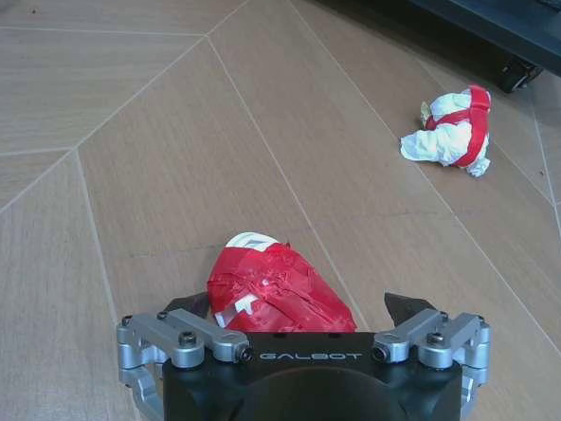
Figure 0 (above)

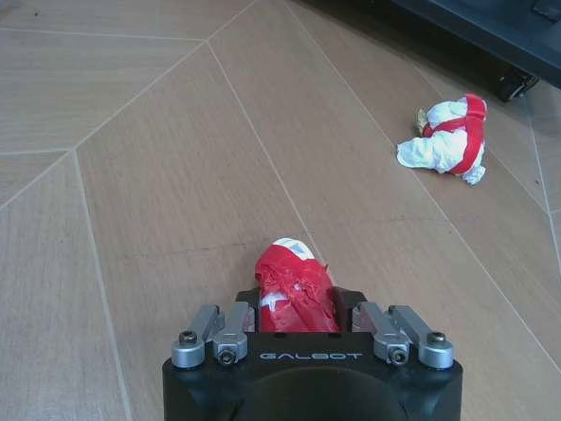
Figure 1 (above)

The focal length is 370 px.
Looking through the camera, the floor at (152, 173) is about 268 mm away.
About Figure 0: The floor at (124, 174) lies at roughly 257 mm from the camera.
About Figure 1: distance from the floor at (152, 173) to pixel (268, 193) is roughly 88 mm
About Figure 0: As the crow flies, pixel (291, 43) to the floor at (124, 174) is 269 mm.
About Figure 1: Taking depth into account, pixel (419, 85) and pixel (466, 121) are 139 mm apart.
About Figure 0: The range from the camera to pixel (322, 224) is 283 mm.
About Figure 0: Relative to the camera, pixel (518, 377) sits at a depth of 253 mm.
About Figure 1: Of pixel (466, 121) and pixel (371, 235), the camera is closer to pixel (371, 235).
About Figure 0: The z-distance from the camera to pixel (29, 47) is 303 mm.
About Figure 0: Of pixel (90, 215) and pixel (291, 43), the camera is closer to pixel (90, 215).
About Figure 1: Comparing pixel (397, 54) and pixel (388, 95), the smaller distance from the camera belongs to pixel (388, 95).
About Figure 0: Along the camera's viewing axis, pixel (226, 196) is 271 mm out.
